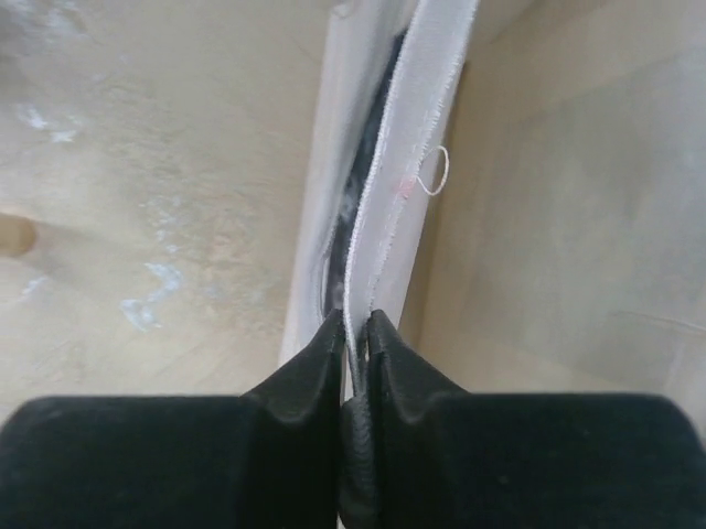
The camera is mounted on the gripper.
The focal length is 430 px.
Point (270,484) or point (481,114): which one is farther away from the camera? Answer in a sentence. That would be point (481,114).
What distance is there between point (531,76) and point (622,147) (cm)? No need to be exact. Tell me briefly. Best guess: 11 cm.
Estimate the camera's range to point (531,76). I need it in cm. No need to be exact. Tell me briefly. Maybe 33 cm.
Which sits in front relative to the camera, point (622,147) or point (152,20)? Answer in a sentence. Point (622,147) is closer to the camera.
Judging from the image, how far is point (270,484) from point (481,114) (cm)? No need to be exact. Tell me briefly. Estimated: 39 cm.
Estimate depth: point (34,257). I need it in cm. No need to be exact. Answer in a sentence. I'd say 34 cm.
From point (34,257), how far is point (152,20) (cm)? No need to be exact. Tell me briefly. 22 cm or so.
